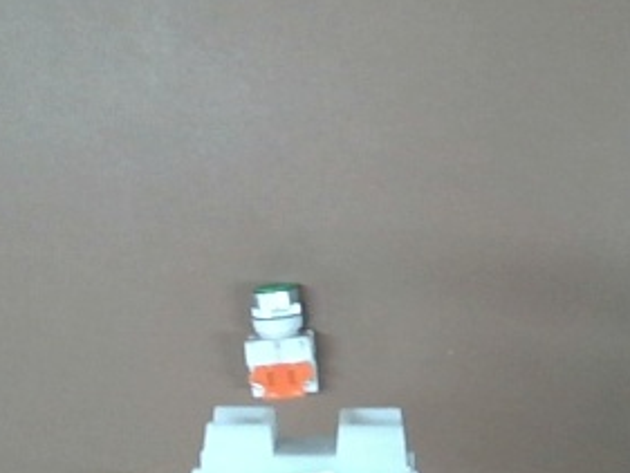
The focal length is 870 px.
What is the Euclidean distance between the point at (247, 182) and the point at (144, 258)? [centimeters]
Answer:
It's about 7.5 cm.
Which is at less depth: the point at (144, 258) or the point at (373, 433)?
Answer:
Pretty sure it's the point at (373, 433).
Can you tell if the point at (568, 23) is more than 100 cm away from the camera? Reply YES or NO.
Answer:
NO
Camera-to-point at (241, 200) range? [centimeters]
Answer:
Roughly 50.7 cm from the viewpoint.
Quick one: depth of the point at (557, 196)? [centimeters]
Answer:
Its depth is about 49.4 cm.
